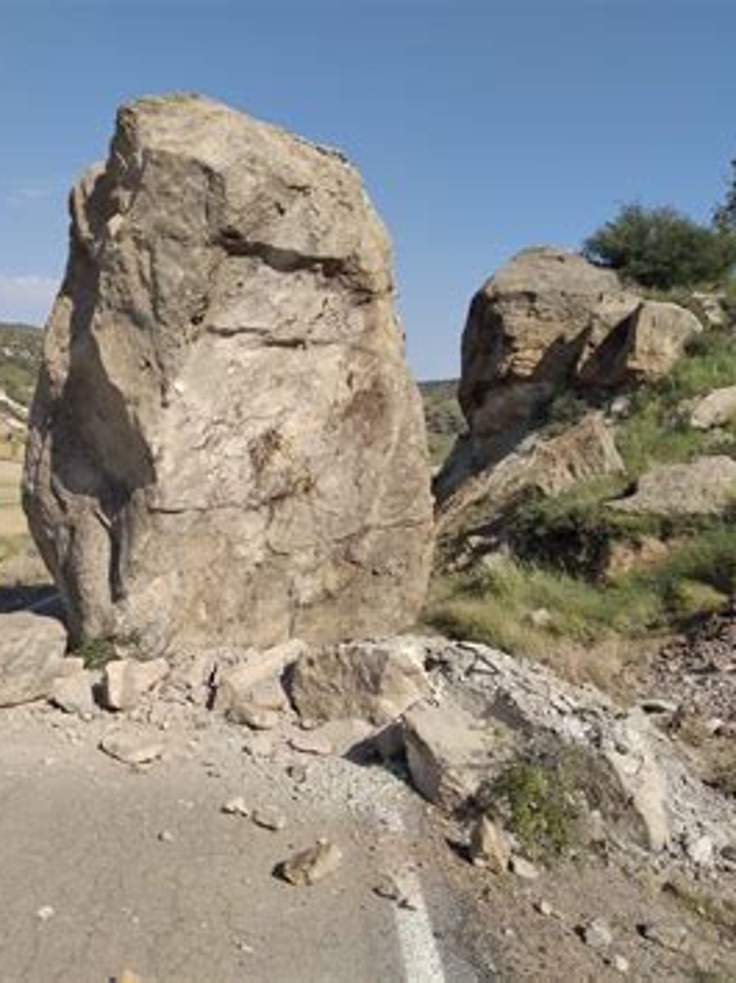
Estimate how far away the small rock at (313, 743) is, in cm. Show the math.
Endpoints: (287, 742), (332, 744)
True size ≈ 31.9 cm
Apparent size = √((332 - 287)² + (744 - 742)²) = 45 px
Focal length ≈ 1020 px
Depth = focal length × true size / apparent size = 1020 × 31.9 / 45 = 723.1 cm
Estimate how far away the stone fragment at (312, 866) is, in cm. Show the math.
Endpoints: (281, 880), (339, 846)
True size ≈ 35.9 cm
Apparent size = √((339 - 281)² + (880 - 846)²) = 67 px
Depth = focal length × true size / apparent size = 1020 × 35.9 / 67 = 546.5 cm
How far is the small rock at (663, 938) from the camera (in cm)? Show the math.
Endpoints: (637, 928), (689, 940)
True size ≈ 26.2 cm
Apparent size = √((689 - 637)² + (940 - 928)²) = 53 px
Depth = focal length × true size / apparent size = 1020 × 26.2 / 53 = 504.2 cm
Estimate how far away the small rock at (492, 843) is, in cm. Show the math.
Endpoints: (489, 815), (489, 869)
True size ≈ 30.2 cm
Apparent size = 869 - 815 = 54 px
Depth = focal length × true size / apparent size = 1020 × 30.2 / 54 = 570.4 cm
